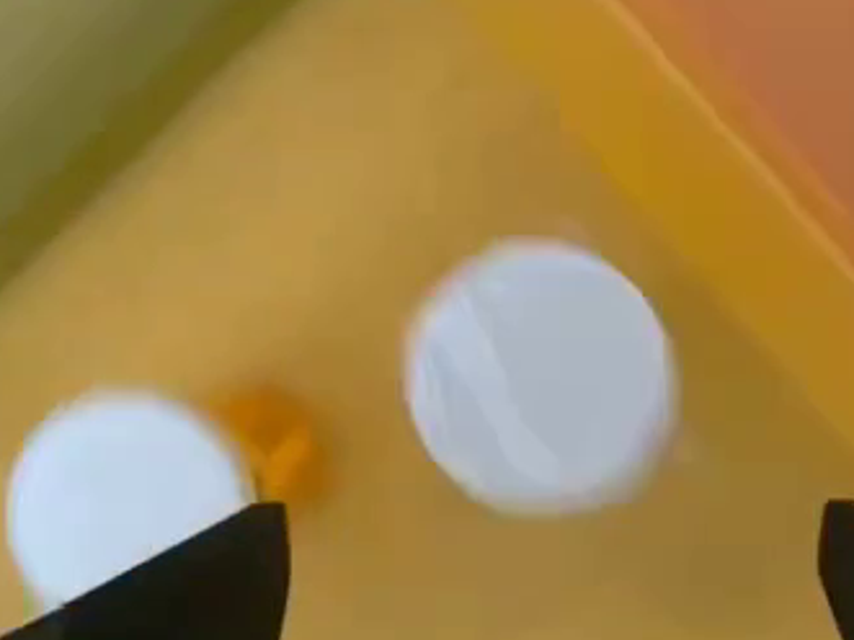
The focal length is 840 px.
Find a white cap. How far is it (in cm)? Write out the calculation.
Position in the image: (537, 378)
Opposite edges: (540, 241), (540, 512)
Span in the image = 512 - 241 = 271 px
Physical span: about 4.6 cm
Distance = focal length * physical span / span in the image = 840 * 4.6 / 271 = 14.3 cm
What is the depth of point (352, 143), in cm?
20.4
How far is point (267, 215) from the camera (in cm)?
20.7
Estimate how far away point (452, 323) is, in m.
0.141
